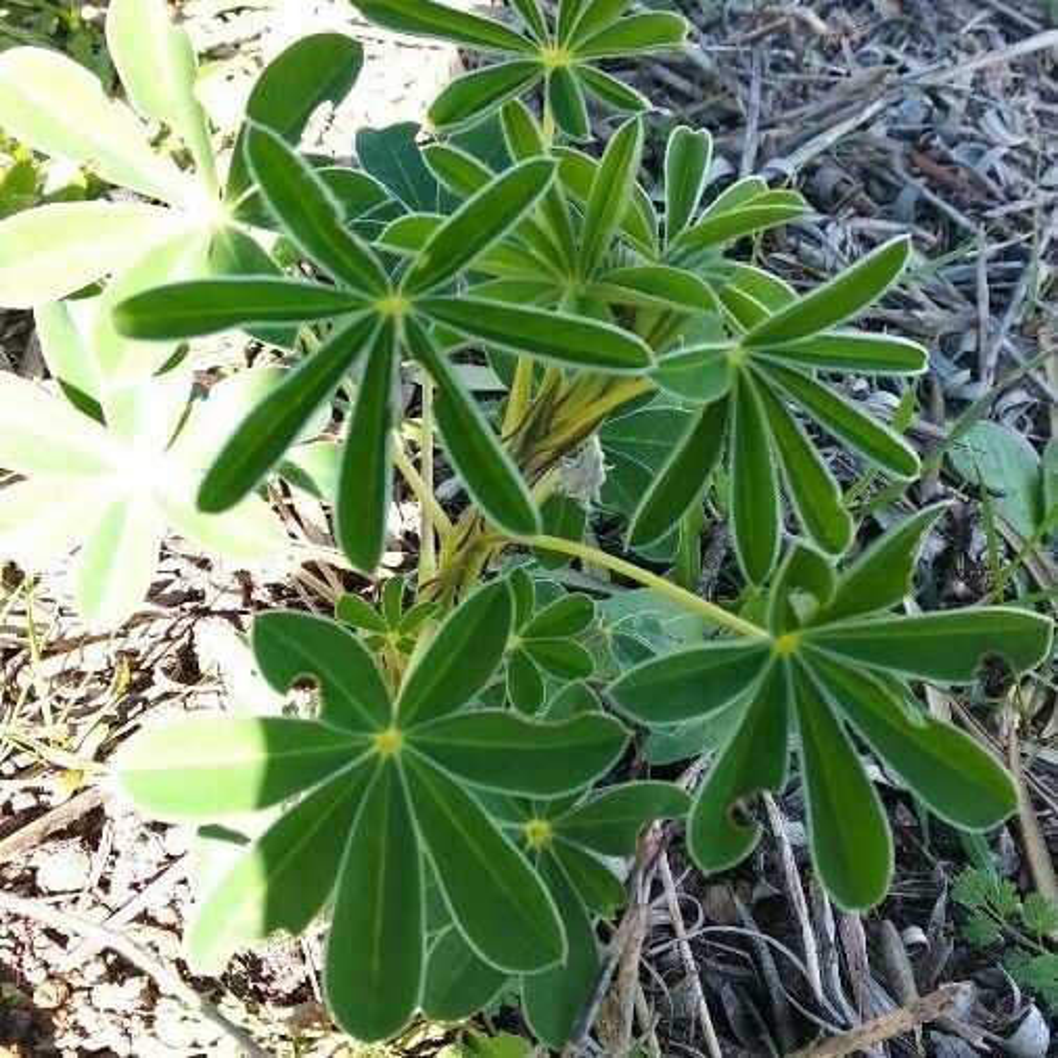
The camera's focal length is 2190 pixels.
<question>Measure longest side of the green leaflet at column 377, row 916. No need to be exact.</question>
<answer>It comes to about 2 inches.</answer>
